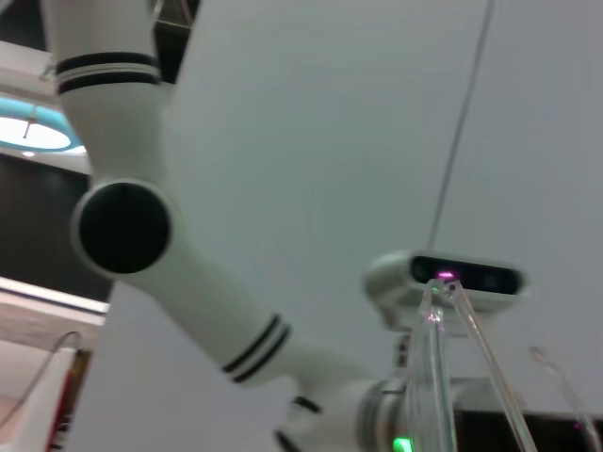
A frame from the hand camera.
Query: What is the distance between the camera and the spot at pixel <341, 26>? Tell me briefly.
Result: Maybe 77.1 centimetres.
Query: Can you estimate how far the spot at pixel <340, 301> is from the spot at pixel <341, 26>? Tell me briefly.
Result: approx 36.8 centimetres
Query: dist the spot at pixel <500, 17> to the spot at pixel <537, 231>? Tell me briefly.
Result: Close to 29.3 centimetres.
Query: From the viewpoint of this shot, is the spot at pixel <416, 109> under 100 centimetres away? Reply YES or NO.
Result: YES.
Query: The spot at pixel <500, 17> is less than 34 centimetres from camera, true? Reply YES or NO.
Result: NO.
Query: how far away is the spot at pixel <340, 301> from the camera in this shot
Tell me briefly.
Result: About 70.7 centimetres.
